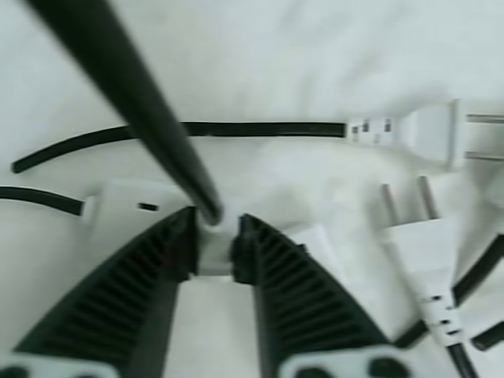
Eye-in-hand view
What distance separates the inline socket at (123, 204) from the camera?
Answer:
5.7 in.
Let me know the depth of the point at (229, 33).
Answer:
7.0 in.
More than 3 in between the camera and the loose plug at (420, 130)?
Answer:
Yes.
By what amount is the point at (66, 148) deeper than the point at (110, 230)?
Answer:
1.3 in.
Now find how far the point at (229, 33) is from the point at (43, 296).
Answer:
5.0 in.
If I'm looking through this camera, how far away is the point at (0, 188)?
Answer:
7.1 in.
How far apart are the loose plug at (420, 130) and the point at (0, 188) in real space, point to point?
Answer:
6.5 in.
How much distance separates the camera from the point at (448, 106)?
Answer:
6.6 in.
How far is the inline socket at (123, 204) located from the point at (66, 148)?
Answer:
2.0 in.
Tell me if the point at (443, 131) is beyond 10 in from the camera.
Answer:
No.
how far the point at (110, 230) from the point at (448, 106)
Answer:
4.9 in.
